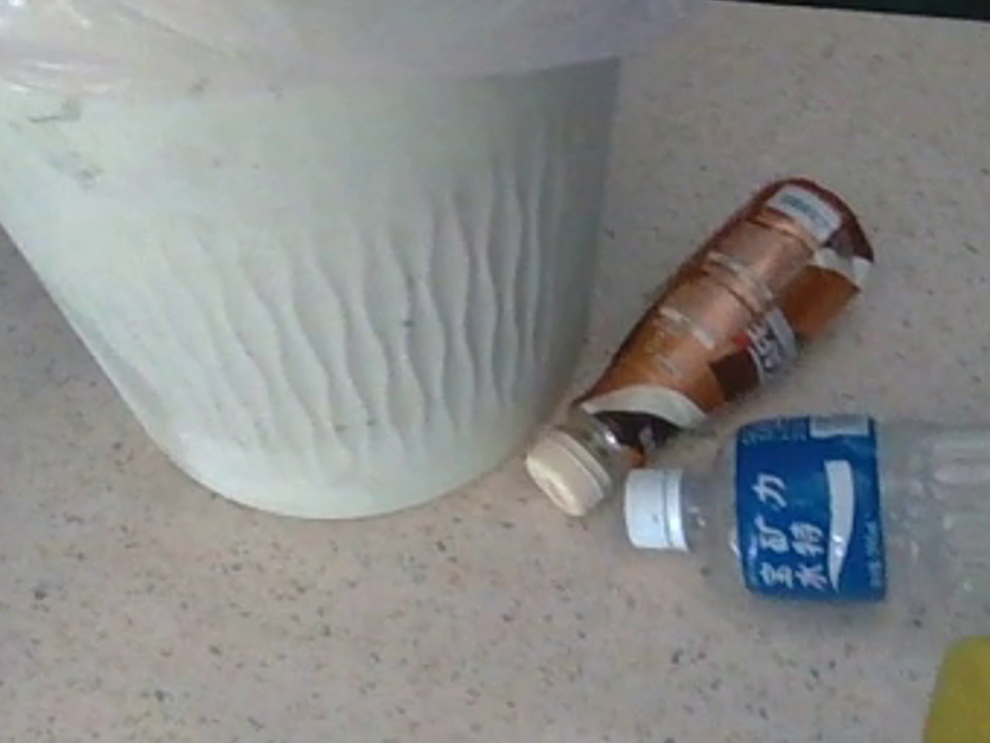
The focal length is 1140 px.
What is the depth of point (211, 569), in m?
0.469
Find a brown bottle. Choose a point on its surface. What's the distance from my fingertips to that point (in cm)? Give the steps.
Where the fingertips would meet: pixel (361, 697), depth ≈ 9.3 cm
Brown bottle: pixel (764, 289), depth ≈ 44.7 cm
Ahead = object depth − fingertip depth = 44.7 − 9.3 = 35.4 cm
Right of the fingertips ≈ 16.3 cm
Down from the fingertips ≈ -2.8 cm
Distance = √(ahead² + right² + down²) = √(35.4² + 16.3² + (-2.8)²) = 39.1 cm
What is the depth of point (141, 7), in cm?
24.5
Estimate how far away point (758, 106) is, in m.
0.585
